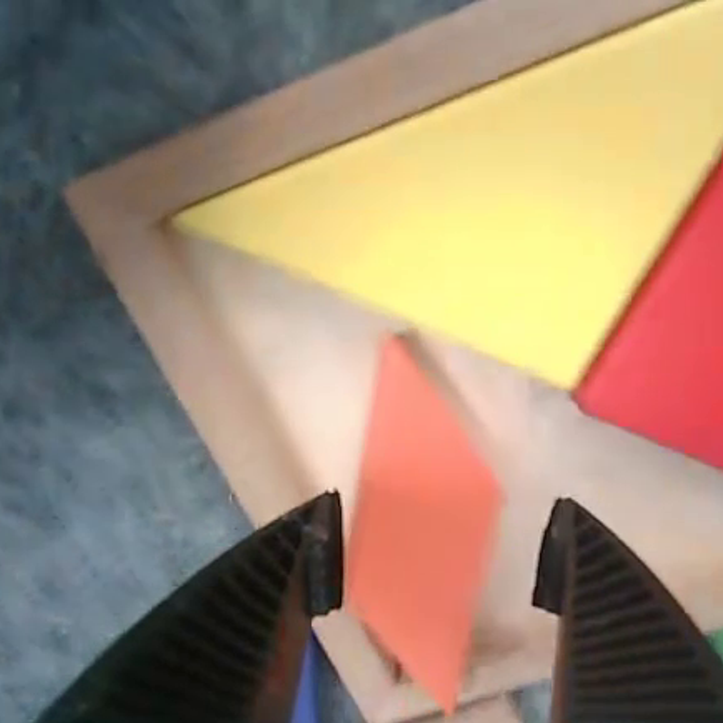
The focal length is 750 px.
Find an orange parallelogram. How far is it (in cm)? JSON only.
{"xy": [425, 518], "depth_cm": 14.4}
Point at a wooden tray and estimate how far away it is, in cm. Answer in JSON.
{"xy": [177, 334], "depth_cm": 12.9}
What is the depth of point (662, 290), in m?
0.121
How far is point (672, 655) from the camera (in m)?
0.090
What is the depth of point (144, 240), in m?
0.122
